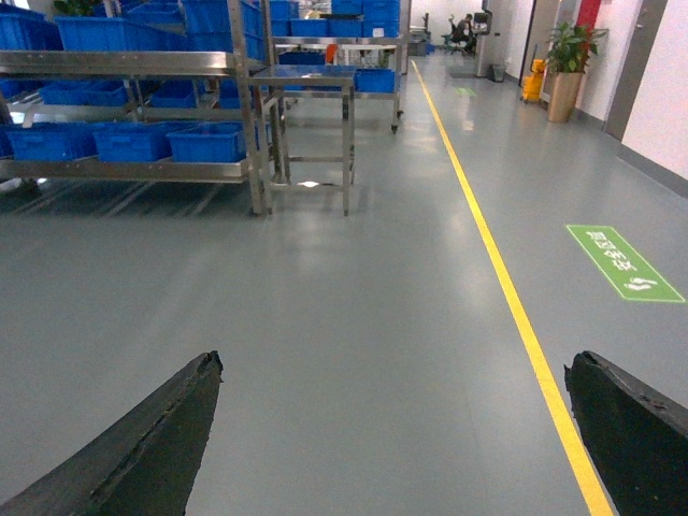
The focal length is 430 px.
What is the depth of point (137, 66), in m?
2.088
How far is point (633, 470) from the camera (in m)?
0.080
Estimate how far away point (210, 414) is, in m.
0.095
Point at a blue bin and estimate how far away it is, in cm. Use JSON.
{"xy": [220, 145], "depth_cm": 230.5}
